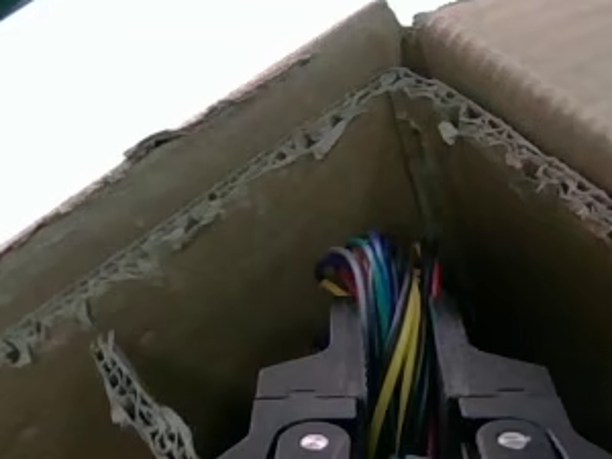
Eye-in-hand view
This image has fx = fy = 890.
point (551, 111) distance from viewpoint	6.7 inches
estimated depth of point (325, 162)	7.9 inches
point (239, 135) / point (133, 329) distance	1.9 inches
